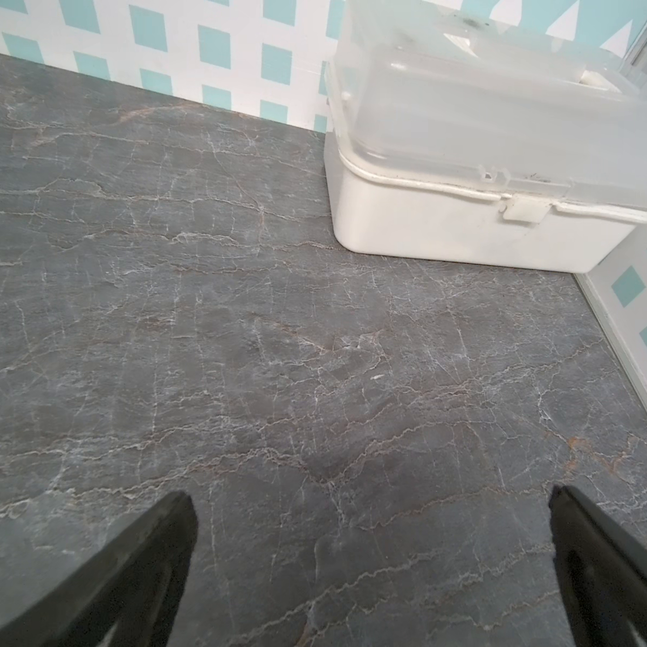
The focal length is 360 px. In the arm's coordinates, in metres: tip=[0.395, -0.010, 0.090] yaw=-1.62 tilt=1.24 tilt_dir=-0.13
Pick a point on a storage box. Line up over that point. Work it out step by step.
Storage box: pixel (507, 149)
Spot straight below the gripper: (324, 581)
Offset right in the image ≈ 0.086 m
Offset up in the image ≈ 0.209 m
Image right, in the arm's axes = (cos(yaw), sin(yaw)) = (cos(-1.62), sin(-1.62)) = (-0.049, -0.999)
Image up, in the arm's axes = (-sin(yaw), cos(yaw)) = (0.999, -0.049)
Move = offset right · image right + offset up · image up = 0.086 · (-0.049, -0.999) + 0.209 · (0.999, -0.049) = (0.205, -0.096) m
Goal = tip + move = (0.395, -0.010) + (0.205, -0.096) = (0.600, -0.106) m
Distance to move = √(0.205² + (-0.096)²) = 0.226 m
Lined up before moving (within 0.02 m)? 0.226 ≥ 0.02, so no
